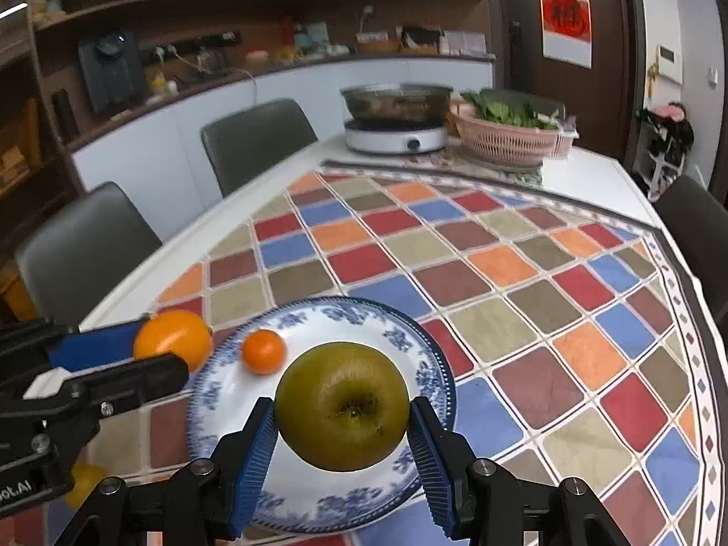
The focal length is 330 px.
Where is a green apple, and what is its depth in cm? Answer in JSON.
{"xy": [343, 429], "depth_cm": 10.1}
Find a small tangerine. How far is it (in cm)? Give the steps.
Position in the image: (263, 352)
Opposite edges: (262, 375), (265, 329)
Size in the image = √((265 - 262)² + (375 - 329)²) = 46 px
Physical size ≈ 3.9 cm
Depth = focal length · physical size / size in the image = 330 · 3.9 / 46 = 28.0 cm
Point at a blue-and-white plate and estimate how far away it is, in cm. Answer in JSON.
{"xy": [422, 355], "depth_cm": 26.3}
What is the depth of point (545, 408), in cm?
22.2
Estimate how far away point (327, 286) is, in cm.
35.9
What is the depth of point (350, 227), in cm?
44.5
